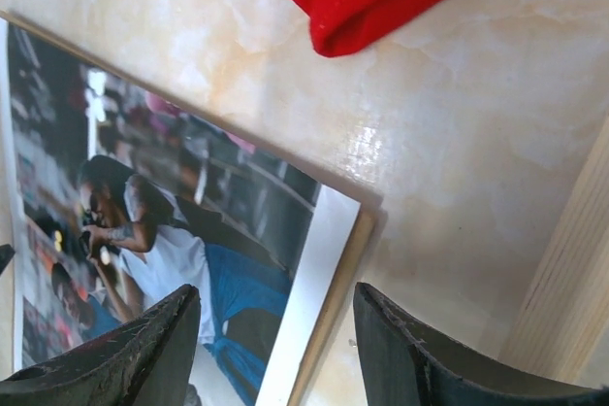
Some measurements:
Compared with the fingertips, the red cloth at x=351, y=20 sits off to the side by 0.025 m right.
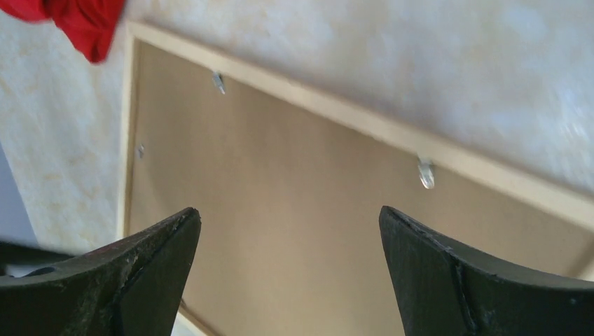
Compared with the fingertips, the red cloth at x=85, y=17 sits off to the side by 0.217 m left.
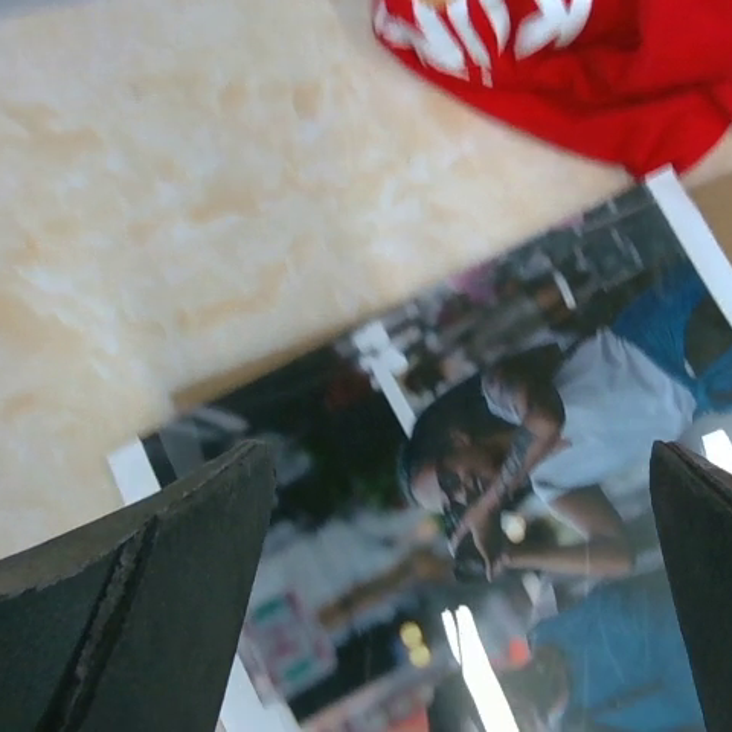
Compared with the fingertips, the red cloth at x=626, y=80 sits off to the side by 0.071 m right.
